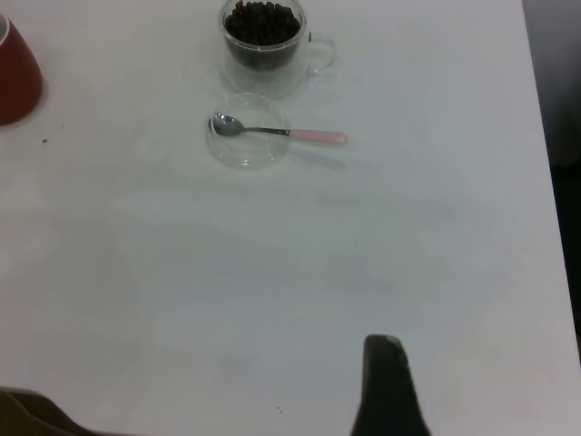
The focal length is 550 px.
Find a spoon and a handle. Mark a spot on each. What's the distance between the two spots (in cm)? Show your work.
Spoon: at (227, 126), depth ≈ 58.5 cm
Handle: at (333, 138), depth ≈ 58.1 cm
Difference in the image plane ≈ 11.3 cm
Depth difference = 58.5 − 58.1 = 0.4 cm
Distance = √(difference in the image plane² + depth difference²) = √(11.3² + 0.4²) = 11.3 cm
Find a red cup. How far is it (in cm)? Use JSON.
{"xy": [21, 77], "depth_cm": 54.2}
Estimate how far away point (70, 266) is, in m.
0.507
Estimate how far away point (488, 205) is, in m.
0.557
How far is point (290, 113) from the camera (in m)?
0.604
